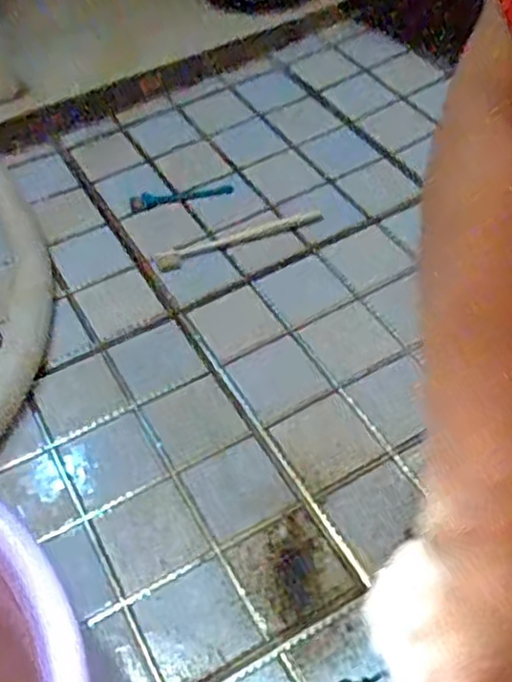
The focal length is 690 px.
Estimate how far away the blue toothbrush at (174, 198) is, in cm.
74.4
